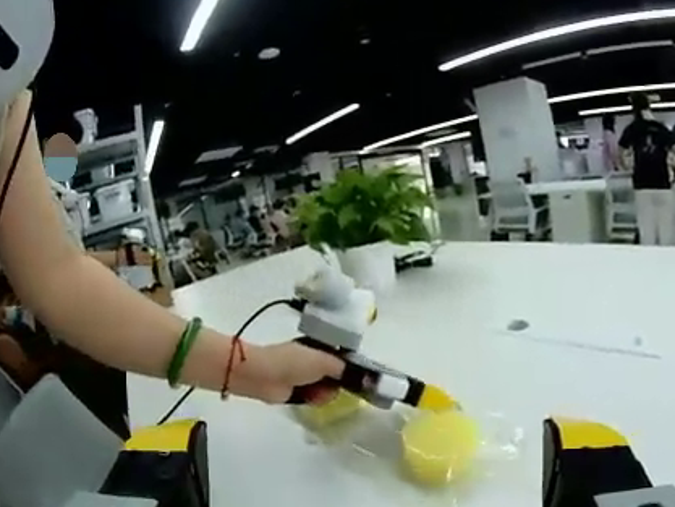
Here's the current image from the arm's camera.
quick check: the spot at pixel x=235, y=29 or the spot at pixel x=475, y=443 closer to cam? The spot at pixel x=475, y=443.
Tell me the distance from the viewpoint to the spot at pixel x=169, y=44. 8.0 feet.
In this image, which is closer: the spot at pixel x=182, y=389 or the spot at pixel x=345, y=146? The spot at pixel x=182, y=389.
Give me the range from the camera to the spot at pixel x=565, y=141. 15.7 feet.
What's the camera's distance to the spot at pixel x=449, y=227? 15.7 feet.
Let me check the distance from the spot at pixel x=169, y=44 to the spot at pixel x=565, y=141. 19.6 feet.
